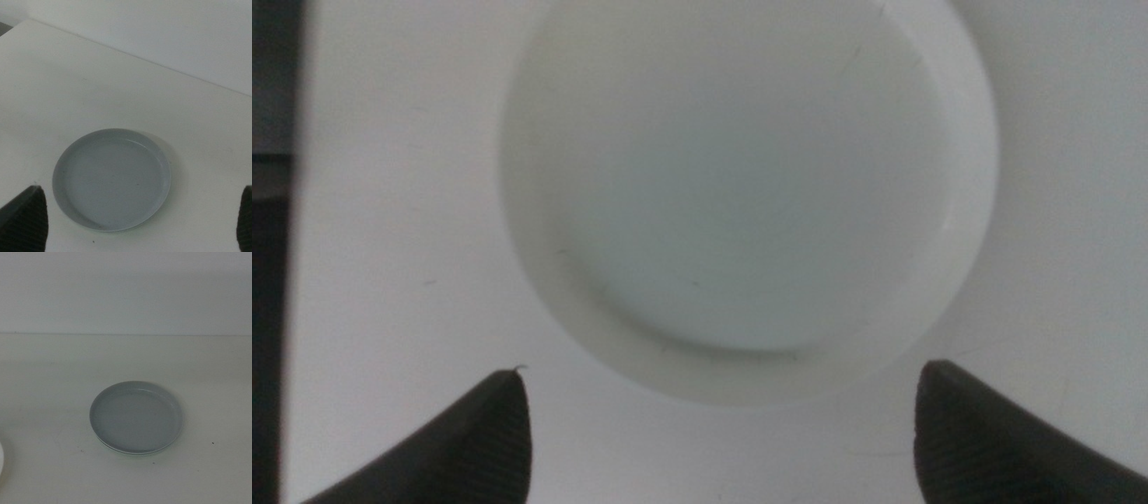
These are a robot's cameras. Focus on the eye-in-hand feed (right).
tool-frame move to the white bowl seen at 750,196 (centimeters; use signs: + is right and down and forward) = +1.7, -0.3, +14.2
